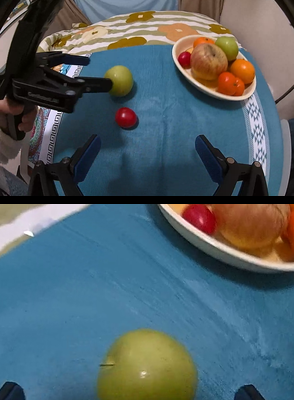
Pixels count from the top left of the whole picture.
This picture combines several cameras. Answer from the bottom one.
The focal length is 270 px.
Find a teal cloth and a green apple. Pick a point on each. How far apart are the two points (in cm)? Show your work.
Teal cloth: at (89, 288), depth ≈ 20.2 cm
Green apple: at (147, 377), depth ≈ 12.4 cm
Offset in the image plane ≈ 6.2 cm
Depth offset = 20.2 - 12.4 = 7.8 cm
Total distance = sqrt(offset in the image plane^2 + depth offset^2) = sqrt(6.2^2 + 7.8^2) = 10.0 cm
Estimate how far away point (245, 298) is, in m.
0.21
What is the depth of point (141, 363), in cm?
12.6
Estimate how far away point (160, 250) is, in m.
0.23
